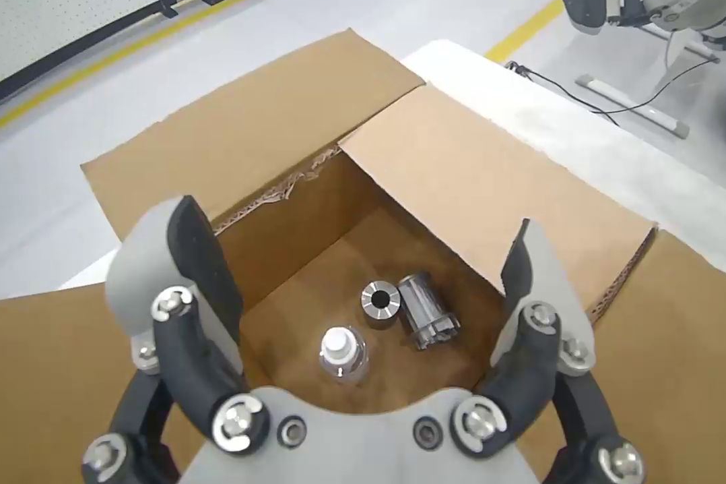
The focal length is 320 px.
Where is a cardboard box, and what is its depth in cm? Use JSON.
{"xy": [339, 172], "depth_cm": 32.6}
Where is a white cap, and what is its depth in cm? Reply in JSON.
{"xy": [339, 342], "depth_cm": 22.4}
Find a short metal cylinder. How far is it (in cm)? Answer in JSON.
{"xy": [431, 323], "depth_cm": 31.0}
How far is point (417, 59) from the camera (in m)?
0.59
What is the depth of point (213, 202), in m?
0.26
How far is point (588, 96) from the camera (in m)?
1.41
